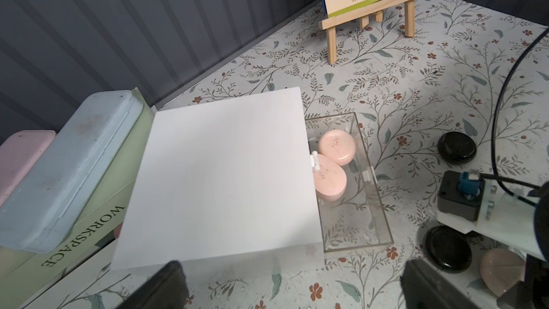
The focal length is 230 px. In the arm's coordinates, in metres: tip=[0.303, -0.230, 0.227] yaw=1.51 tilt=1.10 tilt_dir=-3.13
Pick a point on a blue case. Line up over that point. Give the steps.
Blue case: at (32, 223)
Spot straight below the gripper: (320, 300)
Error right in the picture ≈ -0.280 m
Error up in the picture ≈ 0.059 m
Picture right, in the arm's axes = (cos(yaw), sin(yaw)) = (cos(1.51), sin(1.51)) = (0.061, 0.998)
Picture up, in the arm's axes = (-sin(yaw), cos(yaw)) = (-0.998, 0.061)
Move = error right × picture right + error up × picture up = -0.280 × (0.061, 0.998) + 0.059 × (-0.998, 0.061) = (-0.076, -0.276) m
Goal = tip + move = (0.303, -0.230) + (-0.076, -0.276) = (0.227, -0.506) m
Distance to move = √((-0.076)² + (-0.276)²) = 0.286 m
Lined up already (within 0.02 m)? 0.286 ≥ 0.02, so no
